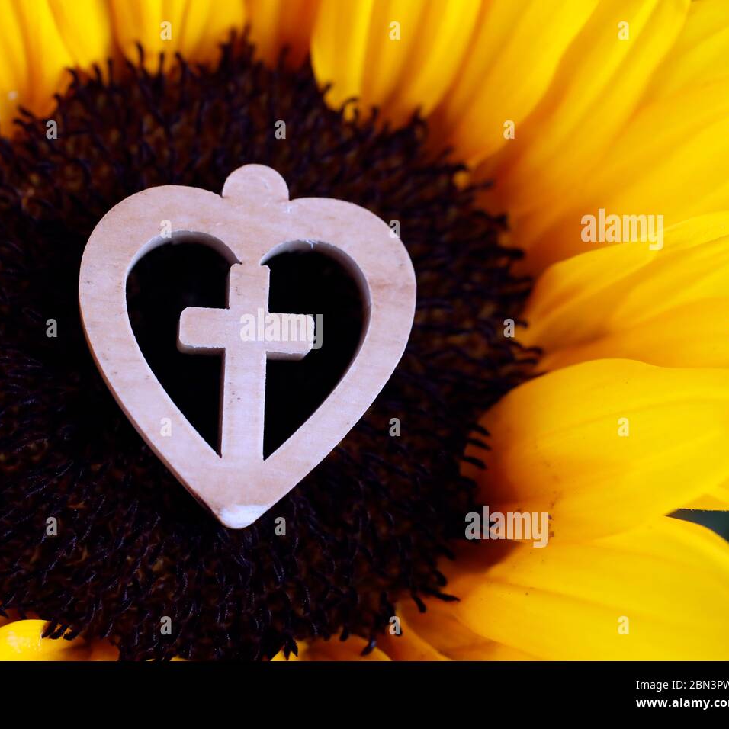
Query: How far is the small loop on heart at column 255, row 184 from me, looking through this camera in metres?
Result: Around 0.171 metres
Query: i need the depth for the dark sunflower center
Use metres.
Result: Around 0.173 metres
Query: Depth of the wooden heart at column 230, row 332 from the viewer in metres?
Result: Around 0.165 metres
